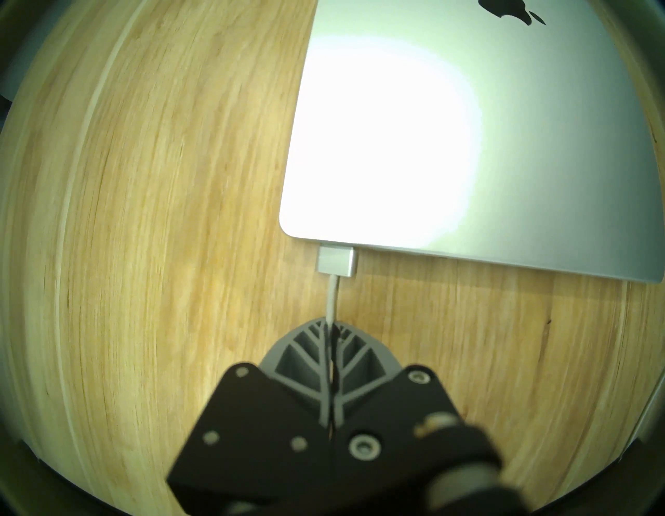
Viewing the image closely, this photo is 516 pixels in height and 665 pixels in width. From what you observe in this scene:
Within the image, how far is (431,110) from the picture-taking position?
106mm

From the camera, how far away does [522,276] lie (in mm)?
112

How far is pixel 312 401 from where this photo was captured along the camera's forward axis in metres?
0.069

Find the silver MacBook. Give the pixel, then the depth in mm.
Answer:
[467, 126], 104 mm

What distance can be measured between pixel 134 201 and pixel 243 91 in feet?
0.299

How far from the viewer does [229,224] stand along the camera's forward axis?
130 millimetres

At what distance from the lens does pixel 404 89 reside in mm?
107

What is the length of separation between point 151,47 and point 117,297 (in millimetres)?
179

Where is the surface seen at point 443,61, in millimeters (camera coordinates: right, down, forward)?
(55, -91, 106)

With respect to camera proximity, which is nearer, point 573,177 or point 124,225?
point 573,177

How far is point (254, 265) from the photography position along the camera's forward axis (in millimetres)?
127

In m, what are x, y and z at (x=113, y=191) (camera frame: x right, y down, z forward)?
(-0.137, -0.038, 0.141)

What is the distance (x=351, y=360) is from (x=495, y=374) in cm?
8.1

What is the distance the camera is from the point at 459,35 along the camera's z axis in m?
0.107

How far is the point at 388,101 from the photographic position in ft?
0.354

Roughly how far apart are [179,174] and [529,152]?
0.178 metres

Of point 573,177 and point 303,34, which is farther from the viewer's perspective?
point 303,34
